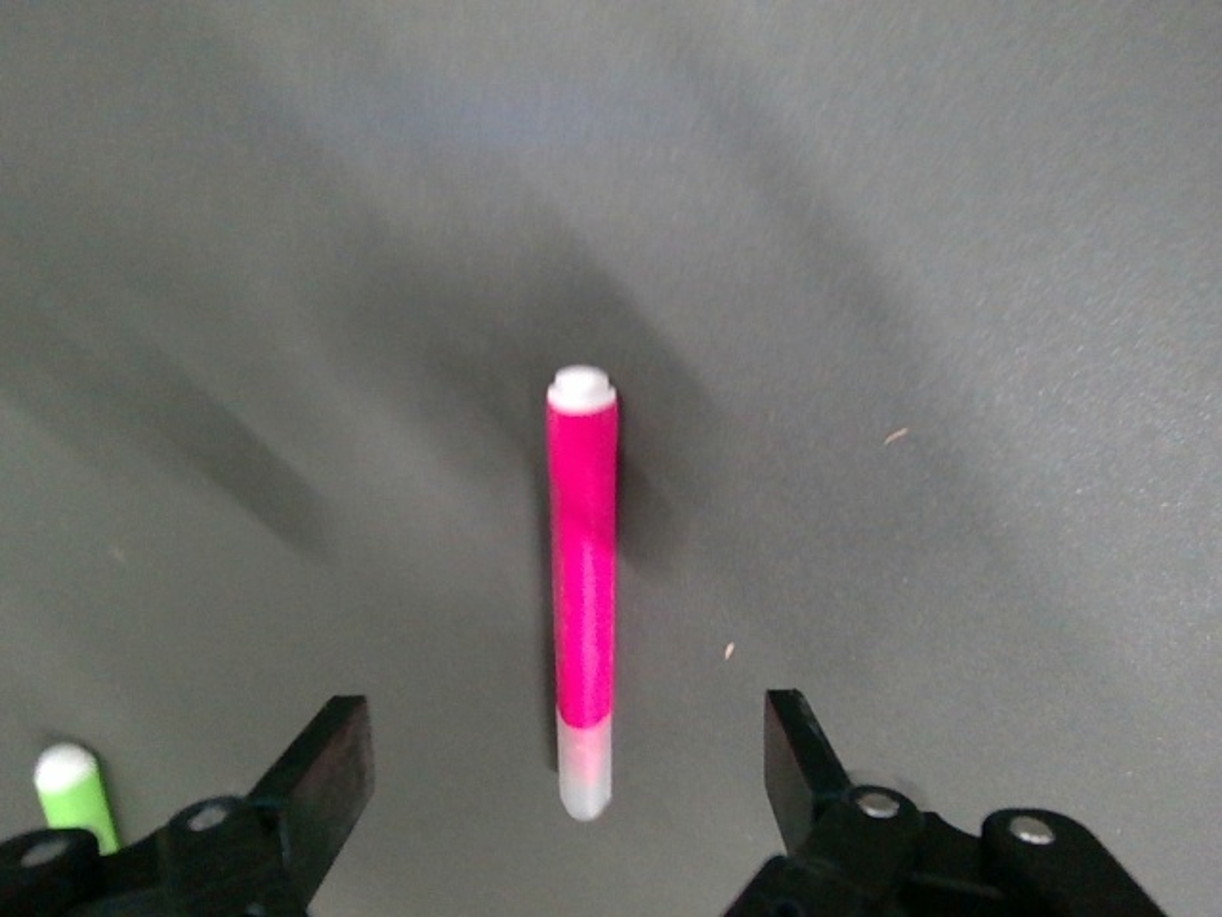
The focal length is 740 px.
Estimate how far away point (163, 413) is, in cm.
18.5
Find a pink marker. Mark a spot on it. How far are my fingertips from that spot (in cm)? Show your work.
Where the fingertips would meet: at (570, 746), depth ≈ 16.4 cm
Pink marker: at (583, 411), depth ≈ 16.1 cm
Forward = object depth − fingertip depth = 16.1 − 16.4 = -0.3 cm
Right of the fingertips ≈ 0.3 cm
Down from the fingertips ≈ -7.4 cm
Straight-line distance = √(forward² + right² + down²) = √((-0.3)² + 0.3² + (-7.4)²) = 7.4 cm
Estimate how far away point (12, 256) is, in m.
0.17
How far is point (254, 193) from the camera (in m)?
0.16
